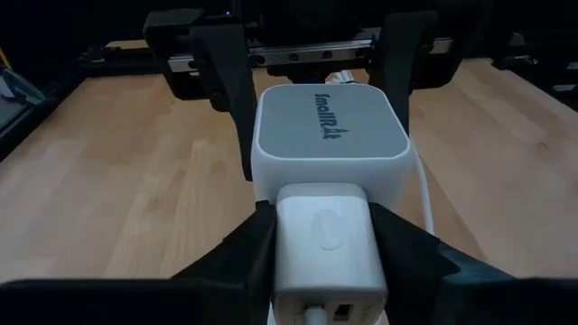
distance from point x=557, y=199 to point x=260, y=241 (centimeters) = 35
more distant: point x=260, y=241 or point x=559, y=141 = point x=559, y=141
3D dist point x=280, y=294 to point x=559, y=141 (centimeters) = 44
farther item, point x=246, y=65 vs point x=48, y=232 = point x=48, y=232
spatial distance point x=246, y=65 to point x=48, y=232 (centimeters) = 25
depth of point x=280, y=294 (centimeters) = 8
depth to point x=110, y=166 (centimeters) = 32
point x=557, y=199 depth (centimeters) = 29
